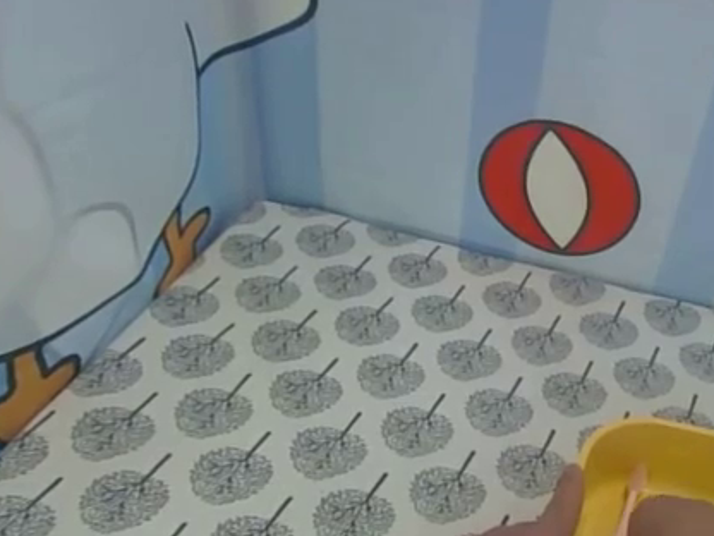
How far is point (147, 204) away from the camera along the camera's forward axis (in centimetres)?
69.7

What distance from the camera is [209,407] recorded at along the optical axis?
25.60 inches

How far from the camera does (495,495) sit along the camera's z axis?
579 millimetres

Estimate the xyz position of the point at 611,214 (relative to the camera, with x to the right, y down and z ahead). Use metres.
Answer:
(0.213, -0.052, 0.734)

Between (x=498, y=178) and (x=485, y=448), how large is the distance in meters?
0.275

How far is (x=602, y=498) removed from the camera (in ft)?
1.859

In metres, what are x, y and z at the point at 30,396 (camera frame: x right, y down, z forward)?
(-0.203, 0.094, 0.641)

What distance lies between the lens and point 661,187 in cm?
69.7

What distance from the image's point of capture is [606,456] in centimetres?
52.9

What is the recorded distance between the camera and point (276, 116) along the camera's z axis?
81.1cm

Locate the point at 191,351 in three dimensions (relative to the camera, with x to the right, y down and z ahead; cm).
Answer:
(-11.5, 6.9, 69.5)

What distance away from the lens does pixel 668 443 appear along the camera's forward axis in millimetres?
534

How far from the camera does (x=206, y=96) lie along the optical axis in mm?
763
